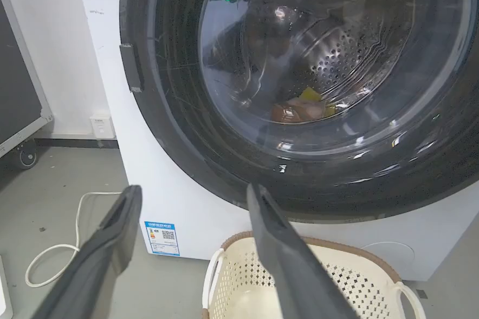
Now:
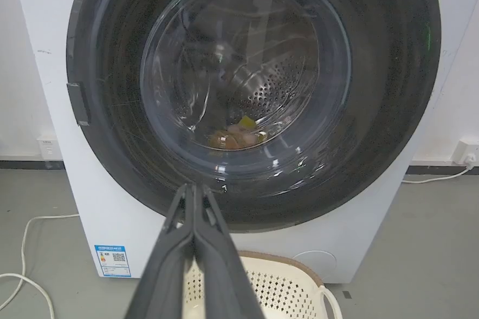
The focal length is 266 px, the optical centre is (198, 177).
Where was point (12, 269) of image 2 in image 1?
[67, 240]
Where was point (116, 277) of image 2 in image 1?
[165, 255]
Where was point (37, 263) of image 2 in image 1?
[89, 236]
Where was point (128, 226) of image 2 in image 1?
[179, 204]
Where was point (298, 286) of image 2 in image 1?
[367, 280]
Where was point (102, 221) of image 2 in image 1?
[152, 197]
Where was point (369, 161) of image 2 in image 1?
out of view
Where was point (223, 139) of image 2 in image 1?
[288, 109]
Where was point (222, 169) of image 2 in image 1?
[286, 147]
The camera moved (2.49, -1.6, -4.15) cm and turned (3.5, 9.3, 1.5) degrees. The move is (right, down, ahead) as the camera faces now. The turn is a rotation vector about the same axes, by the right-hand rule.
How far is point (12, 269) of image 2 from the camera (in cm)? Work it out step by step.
Same point in image 1: (67, 240)
Lens distortion: small
With the camera's turn undone = (67, 240) rotated by (-3.5, -9.3, -1.5) degrees = (7, 269)
Disparity in x = 7 − 12 = -5 px, too small to triangulate
Depth by eye ≈ 71.5 cm
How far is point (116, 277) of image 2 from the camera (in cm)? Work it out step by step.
Same point in image 1: (165, 255)
Lens distortion: small
With the camera's turn undone = (165, 255) rotated by (-3.5, -9.3, -1.5) degrees = (121, 278)
Disparity in x = 121 − 116 = 5 px, too small to triangulate
Depth by eye ≈ 68.1 cm
